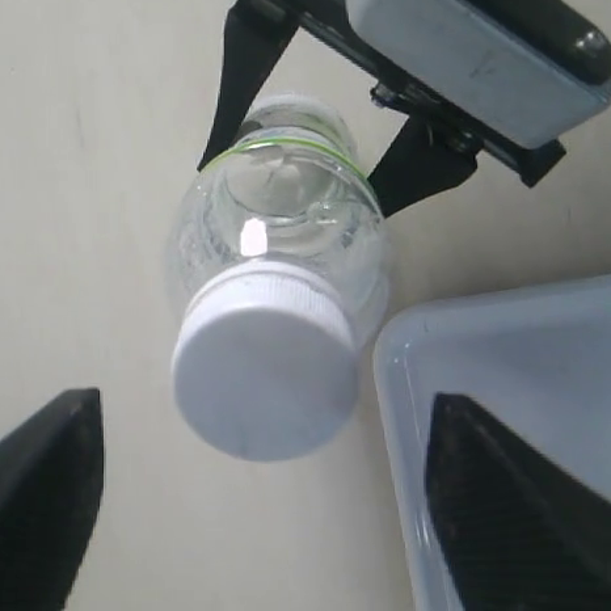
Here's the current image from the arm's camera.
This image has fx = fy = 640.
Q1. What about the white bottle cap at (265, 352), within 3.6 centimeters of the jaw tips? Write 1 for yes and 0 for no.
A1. 1

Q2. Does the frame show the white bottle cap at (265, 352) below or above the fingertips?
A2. above

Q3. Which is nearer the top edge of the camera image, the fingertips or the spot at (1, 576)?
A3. the fingertips

